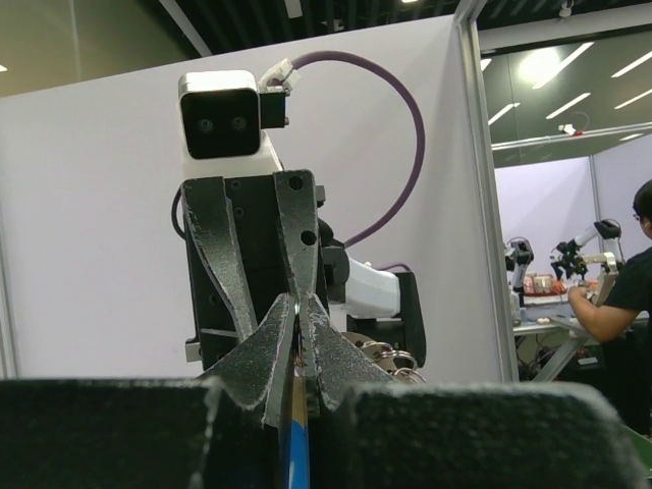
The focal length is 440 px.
From where the picture was taken, the surface at (x=232, y=118) is about 0.24 meters away.
The additional distance from the camera to the surface at (x=562, y=69), beyond the surface at (x=33, y=113), is 2.39 meters.
Measured from the camera, the surface at (x=61, y=117) is 0.85 meters away.
In the comparison between the surface at (x=526, y=56) and the surface at (x=119, y=274), the closer to the camera is the surface at (x=119, y=274).
The segment joining the surface at (x=562, y=69) and the surface at (x=216, y=248) has a length of 3.72 meters.
